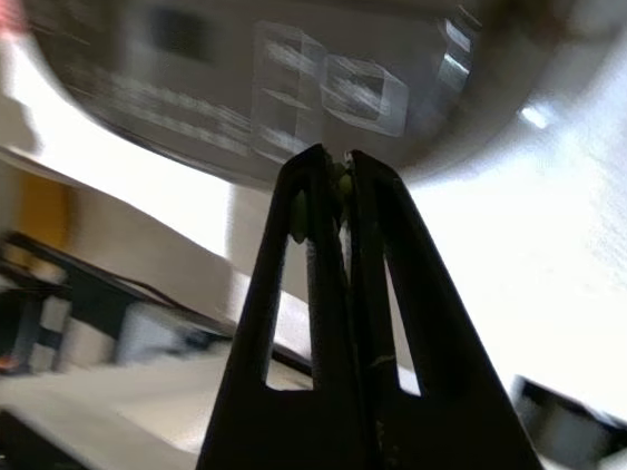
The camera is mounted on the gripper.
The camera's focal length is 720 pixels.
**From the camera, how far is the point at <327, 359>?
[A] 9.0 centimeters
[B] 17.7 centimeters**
[A] 9.0 centimeters

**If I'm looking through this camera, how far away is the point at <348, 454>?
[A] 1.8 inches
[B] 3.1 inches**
[B] 3.1 inches

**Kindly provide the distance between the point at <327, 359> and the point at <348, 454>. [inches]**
0.6 inches

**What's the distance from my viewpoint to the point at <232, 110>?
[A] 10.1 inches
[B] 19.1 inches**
[A] 10.1 inches

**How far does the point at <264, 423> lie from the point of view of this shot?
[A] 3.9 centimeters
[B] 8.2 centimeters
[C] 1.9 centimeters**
[B] 8.2 centimeters

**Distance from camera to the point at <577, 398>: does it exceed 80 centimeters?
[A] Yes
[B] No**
[B] No

